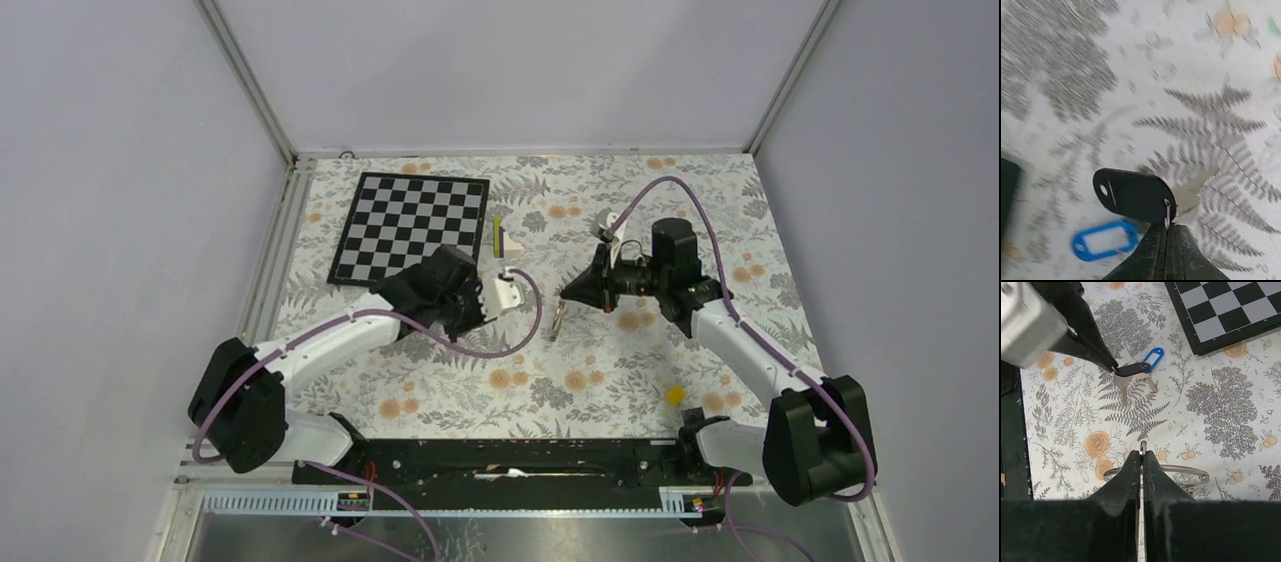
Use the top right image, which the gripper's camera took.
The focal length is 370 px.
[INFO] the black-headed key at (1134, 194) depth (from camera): 14.8 cm
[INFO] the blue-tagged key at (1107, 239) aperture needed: 2.3 cm
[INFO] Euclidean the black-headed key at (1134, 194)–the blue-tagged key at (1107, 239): 10.4 cm
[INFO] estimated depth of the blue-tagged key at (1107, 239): 24.3 cm
